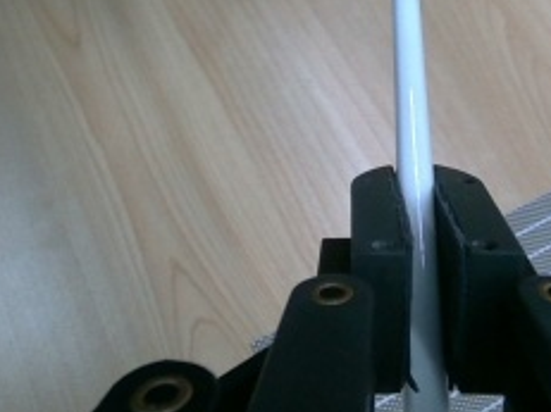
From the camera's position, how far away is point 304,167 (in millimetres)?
275

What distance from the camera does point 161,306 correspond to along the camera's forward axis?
259 millimetres

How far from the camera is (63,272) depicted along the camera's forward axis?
268mm

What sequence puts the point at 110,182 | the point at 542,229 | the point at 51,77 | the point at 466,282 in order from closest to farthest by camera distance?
the point at 466,282, the point at 542,229, the point at 110,182, the point at 51,77

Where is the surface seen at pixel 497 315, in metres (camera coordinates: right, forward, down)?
(0.033, 0.074, 0.016)

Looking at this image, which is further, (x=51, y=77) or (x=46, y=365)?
(x=51, y=77)

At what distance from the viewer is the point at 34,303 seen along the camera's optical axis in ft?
0.867

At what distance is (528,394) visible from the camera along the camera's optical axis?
0.216 feet

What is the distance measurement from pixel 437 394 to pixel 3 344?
0.233 m

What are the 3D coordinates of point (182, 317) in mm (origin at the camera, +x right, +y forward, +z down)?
(-42, 256, 52)

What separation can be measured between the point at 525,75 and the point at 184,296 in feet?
0.735

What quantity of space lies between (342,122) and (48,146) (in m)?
0.153

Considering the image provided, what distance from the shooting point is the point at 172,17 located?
1.020ft

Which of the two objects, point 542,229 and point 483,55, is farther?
point 483,55

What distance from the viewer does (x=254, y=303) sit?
10.04 inches

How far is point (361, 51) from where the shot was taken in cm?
29.4

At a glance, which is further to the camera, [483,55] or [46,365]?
[483,55]

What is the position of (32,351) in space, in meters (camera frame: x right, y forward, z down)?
(-0.107, 0.257, 0.065)

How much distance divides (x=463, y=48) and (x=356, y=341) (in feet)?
0.896

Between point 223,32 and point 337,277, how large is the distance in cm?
25.8

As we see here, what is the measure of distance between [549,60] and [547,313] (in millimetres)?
276

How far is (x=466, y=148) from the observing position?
0.889ft

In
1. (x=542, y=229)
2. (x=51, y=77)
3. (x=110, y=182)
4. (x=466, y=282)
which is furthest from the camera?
(x=51, y=77)
